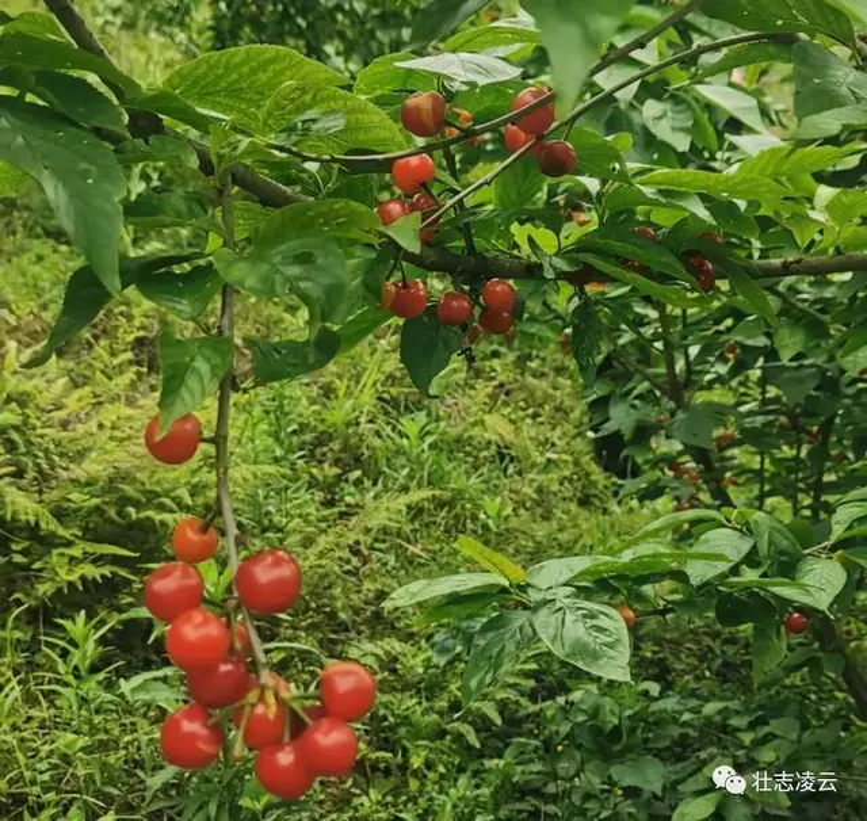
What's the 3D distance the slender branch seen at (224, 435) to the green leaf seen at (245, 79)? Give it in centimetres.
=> about 14.3 cm
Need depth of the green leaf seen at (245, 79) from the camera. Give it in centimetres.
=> about 47.7 cm
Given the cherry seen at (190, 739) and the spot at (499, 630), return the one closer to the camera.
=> the cherry seen at (190, 739)
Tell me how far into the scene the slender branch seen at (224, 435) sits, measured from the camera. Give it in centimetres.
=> about 38.8 cm
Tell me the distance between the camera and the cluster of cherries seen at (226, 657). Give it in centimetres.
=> about 37.5 cm
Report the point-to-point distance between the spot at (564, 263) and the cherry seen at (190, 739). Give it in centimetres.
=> about 29.5 cm
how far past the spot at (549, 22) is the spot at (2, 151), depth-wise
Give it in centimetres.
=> about 7.7 cm
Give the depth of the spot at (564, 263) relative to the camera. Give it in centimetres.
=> about 61.4 cm
